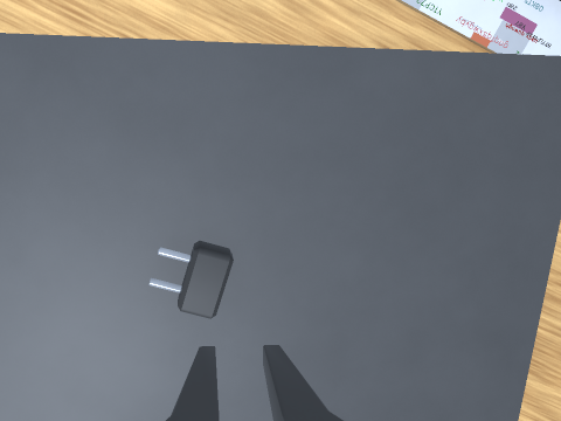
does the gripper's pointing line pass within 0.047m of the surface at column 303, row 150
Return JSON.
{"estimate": false}

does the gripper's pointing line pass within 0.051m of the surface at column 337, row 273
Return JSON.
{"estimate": false}

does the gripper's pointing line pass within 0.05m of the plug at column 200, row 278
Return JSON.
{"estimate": true}

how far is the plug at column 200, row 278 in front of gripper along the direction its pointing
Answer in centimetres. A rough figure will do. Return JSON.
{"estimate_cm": 11}

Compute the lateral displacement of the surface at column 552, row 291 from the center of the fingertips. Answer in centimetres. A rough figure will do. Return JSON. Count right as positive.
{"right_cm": 20}

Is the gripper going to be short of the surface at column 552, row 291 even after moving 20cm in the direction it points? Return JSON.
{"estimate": false}

